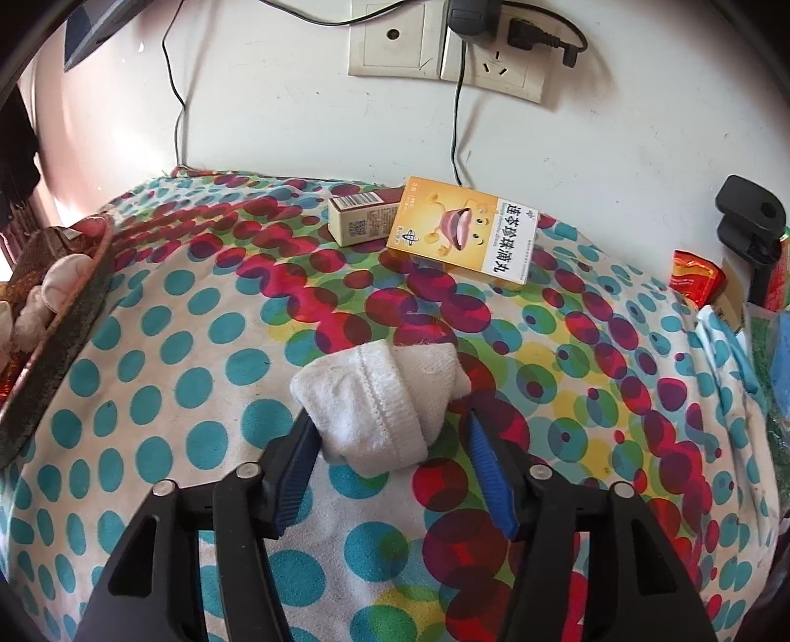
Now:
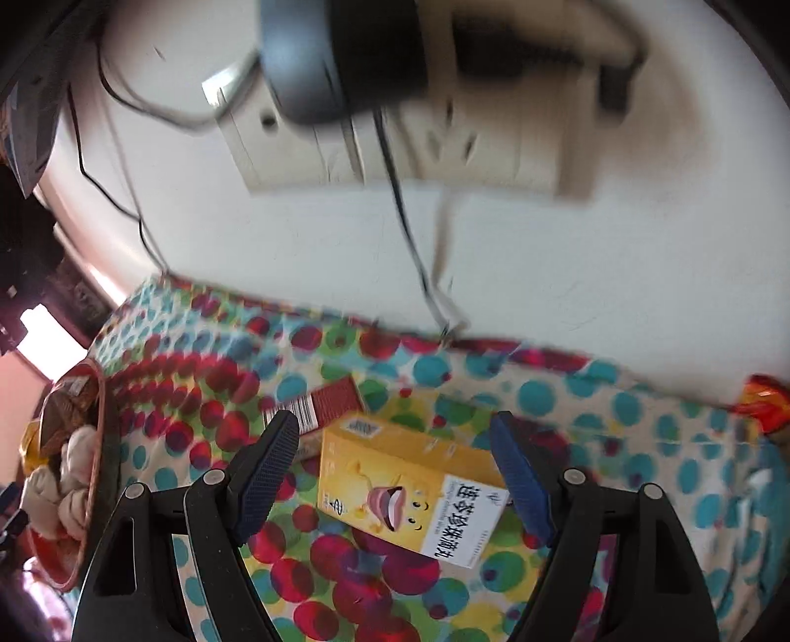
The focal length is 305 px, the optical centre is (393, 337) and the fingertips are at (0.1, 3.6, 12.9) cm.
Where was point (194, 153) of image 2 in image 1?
[305, 41]
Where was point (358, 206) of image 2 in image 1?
[426, 94]
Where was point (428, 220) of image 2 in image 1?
[467, 111]
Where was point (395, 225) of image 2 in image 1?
[451, 107]
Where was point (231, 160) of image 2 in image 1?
[346, 49]
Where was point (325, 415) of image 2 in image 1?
[387, 198]
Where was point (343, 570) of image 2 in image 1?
[403, 316]
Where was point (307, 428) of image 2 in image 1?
[374, 202]
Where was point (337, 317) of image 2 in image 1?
[369, 183]
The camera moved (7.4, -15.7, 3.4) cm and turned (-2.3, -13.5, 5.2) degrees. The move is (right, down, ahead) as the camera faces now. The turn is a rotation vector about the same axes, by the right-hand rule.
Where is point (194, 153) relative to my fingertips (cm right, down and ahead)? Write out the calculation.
In image 1: (305, 41)
Lens distortion: significant, but it mostly cancels in the depth
Without the rotation = (305, 41) rotated by (2.3, 13.5, -5.2) degrees = (351, 38)
Disparity in x = 351 - 194 = 157 px
Pixels from centre = 351 - 393 = -42 px
Depth = (focal length * move right - pixels from centre * move ahead) / disparity = (305 * 7.4 - (-42) * 3.4) / 157 = (2257 - (-142.8)) / 157 = 2399.8 / 157 = 15.3 cm
Right of the camera ~ -14.2 cm
Down from the camera ~ -13.1 cm
From the fingertips = (right, down, depth) - fingertips = (-14.2, -13.1, 15.3) - (0.1, 3.6, 12.9) = (-14.3, -16.7, 2.4) cm
Between the fingers? no
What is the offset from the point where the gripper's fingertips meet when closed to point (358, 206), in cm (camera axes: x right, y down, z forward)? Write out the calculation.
In image 1: (426, 94)
Lens distortion: too large to triangulate
Estimated depth ~ 15.4 cm
Right of the camera ~ -1.9 cm
Down from the camera ~ -7.1 cm
From the fingertips = (right, down, depth) - fingertips = (-1.9, -7.1, 15.4) - (0.1, 3.6, 12.9) = (-2.0, -10.7, 2.5) cm
Between the fingers? no
